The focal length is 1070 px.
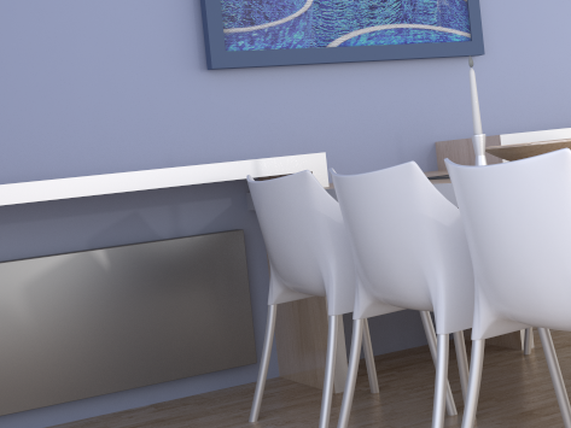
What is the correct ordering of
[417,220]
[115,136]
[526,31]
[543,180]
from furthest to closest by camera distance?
[526,31], [115,136], [417,220], [543,180]

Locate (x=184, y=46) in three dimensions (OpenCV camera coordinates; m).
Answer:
(-0.38, -0.63, 4.02)

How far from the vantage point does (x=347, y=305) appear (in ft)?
10.3

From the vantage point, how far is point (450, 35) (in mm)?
4445

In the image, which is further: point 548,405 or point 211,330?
point 211,330

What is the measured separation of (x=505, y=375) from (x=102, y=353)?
1.40 m

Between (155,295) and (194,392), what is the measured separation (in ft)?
1.37

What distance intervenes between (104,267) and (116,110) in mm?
566

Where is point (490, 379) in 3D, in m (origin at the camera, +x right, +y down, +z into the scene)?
(0.71, 0.57, 3.69)

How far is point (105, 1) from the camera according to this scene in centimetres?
389

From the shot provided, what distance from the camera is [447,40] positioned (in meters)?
4.44

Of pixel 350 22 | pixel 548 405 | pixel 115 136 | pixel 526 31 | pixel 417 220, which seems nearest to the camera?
pixel 417 220

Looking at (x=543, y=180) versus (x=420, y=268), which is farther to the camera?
(x=420, y=268)

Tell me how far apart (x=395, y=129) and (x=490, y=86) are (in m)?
0.53

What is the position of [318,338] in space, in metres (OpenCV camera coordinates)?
(0.12, 0.44, 3.84)

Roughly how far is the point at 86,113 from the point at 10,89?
0.27 meters

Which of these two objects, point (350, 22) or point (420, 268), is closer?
point (420, 268)

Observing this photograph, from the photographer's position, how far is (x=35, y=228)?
12.5 ft

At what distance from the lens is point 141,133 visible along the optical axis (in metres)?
3.95

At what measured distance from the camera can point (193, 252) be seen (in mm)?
3953

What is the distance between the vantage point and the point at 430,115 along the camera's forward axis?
4.48m

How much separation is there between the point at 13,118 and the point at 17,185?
1.73ft

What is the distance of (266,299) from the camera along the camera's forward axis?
13.7 ft
